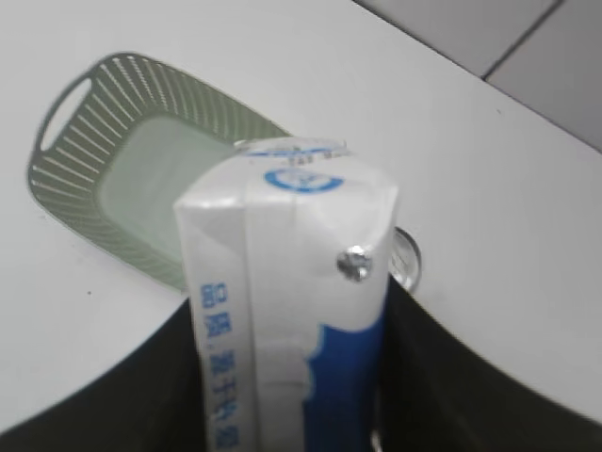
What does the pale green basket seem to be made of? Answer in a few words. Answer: Plastic
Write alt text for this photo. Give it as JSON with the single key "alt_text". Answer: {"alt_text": "A white and blue package held close to the camera above a white surface, with a pale green slotted basket behind it."}
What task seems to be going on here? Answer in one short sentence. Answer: A gripper seems to be holding a white and blue package near a basket, perhaps to put it in or after taking it out.
Distance of the pale green perforated plastic basket @ x=133, y=174 from the lens, in mm? Answer: 451 millimeters
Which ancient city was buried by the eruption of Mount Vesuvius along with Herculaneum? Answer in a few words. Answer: Pompeii
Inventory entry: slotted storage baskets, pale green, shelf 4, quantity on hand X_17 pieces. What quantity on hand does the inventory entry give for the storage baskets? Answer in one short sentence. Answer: The entry gives a quantity on hand of X_17 pieces.
What's the depth to the spot @ x=282, y=311, in mm? Answer: 79 millimeters
